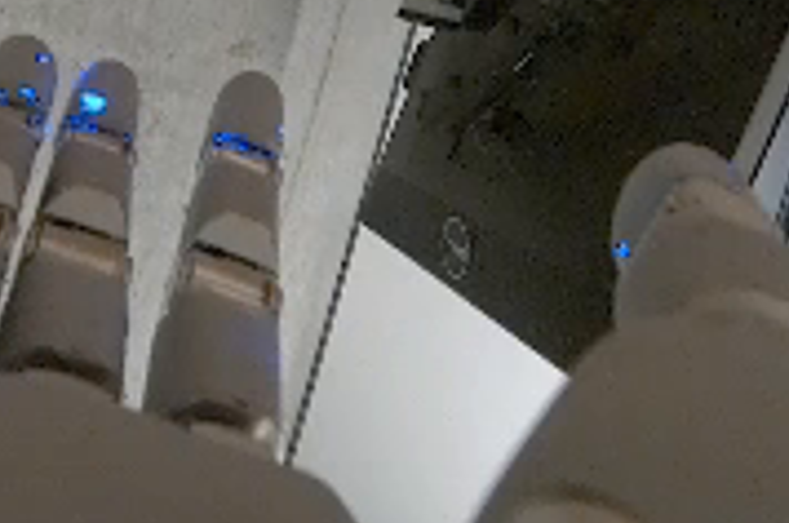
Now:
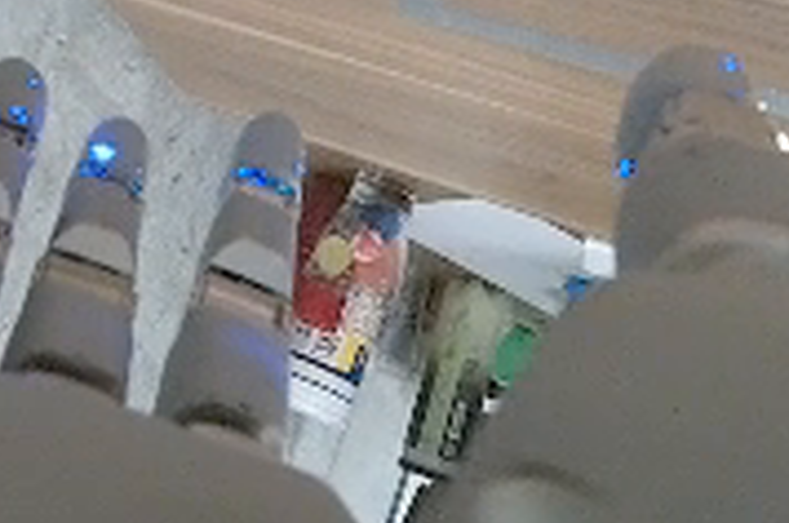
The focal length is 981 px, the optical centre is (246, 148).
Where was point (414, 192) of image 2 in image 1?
out of view
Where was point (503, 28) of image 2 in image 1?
out of view
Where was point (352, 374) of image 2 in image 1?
out of view
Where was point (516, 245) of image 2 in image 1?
out of view
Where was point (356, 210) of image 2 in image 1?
out of view
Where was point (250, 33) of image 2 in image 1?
out of view
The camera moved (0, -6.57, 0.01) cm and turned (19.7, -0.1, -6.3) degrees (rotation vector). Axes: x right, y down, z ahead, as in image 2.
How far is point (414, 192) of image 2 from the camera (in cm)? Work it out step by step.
Match in image 1: out of view, so can't triangulate
Depth ≈ 93.7 cm
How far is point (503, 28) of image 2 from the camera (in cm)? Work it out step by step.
Match in image 1: out of view, so can't triangulate
Depth ≈ 43.4 cm
